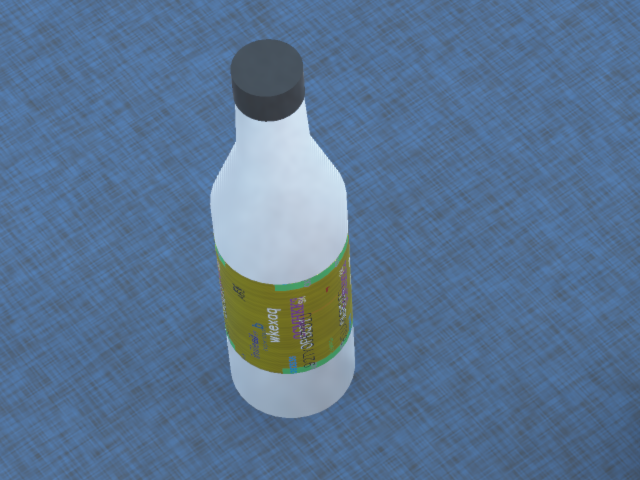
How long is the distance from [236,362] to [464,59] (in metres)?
0.232

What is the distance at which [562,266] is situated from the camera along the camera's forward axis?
4.332ft

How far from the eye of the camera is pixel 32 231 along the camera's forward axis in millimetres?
1344

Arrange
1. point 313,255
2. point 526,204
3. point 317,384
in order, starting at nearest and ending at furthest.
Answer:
point 313,255, point 317,384, point 526,204

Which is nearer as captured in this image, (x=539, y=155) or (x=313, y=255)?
(x=313, y=255)

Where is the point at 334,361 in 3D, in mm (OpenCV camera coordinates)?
(7, 57, 1252)

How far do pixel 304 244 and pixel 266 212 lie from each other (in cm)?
2.4

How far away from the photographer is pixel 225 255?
1.186 meters

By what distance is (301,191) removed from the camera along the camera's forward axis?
1148mm

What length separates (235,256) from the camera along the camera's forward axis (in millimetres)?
1177

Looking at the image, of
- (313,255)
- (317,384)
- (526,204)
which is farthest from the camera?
(526,204)

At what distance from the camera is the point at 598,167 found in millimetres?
1354

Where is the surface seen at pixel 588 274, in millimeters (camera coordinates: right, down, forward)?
(132, 17, 1317)

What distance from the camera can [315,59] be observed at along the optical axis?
1.399 metres

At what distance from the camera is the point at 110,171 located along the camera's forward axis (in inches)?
53.69

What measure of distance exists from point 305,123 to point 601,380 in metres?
0.238

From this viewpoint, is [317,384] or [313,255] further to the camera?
[317,384]

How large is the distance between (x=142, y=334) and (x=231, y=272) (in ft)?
0.422

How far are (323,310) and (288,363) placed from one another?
40 mm

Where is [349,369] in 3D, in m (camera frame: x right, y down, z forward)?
(0.014, 0.061, 1.276)

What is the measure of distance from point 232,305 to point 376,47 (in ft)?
0.776

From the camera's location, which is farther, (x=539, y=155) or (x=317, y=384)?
(x=539, y=155)

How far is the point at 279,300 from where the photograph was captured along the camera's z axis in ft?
3.915
